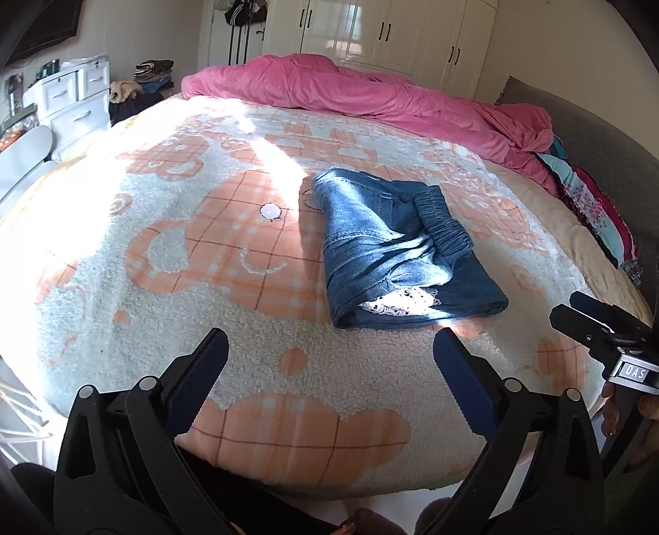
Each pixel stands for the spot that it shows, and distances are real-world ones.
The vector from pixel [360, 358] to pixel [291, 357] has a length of 5 centimeters.
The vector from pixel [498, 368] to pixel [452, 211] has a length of 26 centimeters.
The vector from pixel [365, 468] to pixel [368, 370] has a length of 7 centimeters.
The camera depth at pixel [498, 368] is 17 centimeters.
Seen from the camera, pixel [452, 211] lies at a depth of 36 centimeters.
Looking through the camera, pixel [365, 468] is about 13 centimeters away.
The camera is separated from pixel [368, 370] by 17 centimeters.
